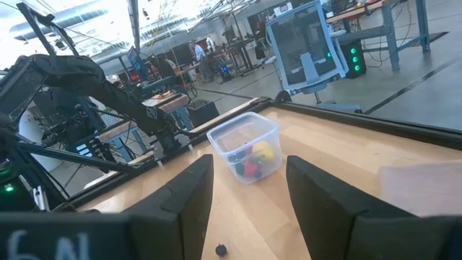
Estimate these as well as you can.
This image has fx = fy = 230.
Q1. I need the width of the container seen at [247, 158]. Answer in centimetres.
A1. Something like 11.0cm.

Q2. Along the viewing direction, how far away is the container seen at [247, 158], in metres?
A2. Depth: 0.425m.

